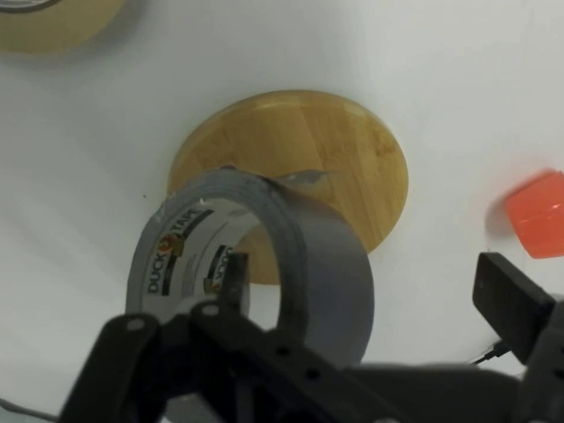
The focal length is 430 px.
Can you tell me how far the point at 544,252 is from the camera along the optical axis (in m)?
0.31

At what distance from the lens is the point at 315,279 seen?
0.500ft

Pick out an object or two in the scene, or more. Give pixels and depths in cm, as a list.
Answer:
- orange cup (551,217): 29.8 cm
- gray tape (334,282): 16.3 cm

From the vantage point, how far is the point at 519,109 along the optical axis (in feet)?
0.93

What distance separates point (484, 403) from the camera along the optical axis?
86 millimetres

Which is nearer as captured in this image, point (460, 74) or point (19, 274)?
point (460, 74)

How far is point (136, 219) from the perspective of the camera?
1.000 ft

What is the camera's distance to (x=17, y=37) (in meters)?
0.19

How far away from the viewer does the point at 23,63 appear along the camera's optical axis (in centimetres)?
22.4

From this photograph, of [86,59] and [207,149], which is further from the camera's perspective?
[207,149]

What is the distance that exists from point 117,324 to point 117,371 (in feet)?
0.06

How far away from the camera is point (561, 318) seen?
11.2 centimetres

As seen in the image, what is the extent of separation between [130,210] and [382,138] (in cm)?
17.7

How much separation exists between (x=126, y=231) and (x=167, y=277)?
11.9cm

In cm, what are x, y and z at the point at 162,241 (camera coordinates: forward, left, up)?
(20.0, 5.6, -1.4)

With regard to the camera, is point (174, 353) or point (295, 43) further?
point (295, 43)

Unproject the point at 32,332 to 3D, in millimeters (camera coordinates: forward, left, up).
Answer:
(379, 222, -108)

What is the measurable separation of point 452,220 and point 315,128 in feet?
0.51
